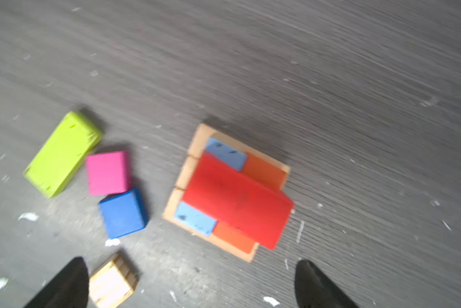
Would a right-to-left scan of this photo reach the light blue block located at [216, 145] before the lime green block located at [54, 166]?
Yes
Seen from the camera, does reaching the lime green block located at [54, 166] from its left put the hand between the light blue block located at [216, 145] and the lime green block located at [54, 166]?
No
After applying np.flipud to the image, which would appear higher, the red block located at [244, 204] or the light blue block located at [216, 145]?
The red block
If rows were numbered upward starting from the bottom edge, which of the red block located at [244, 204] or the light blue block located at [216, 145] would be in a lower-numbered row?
The red block
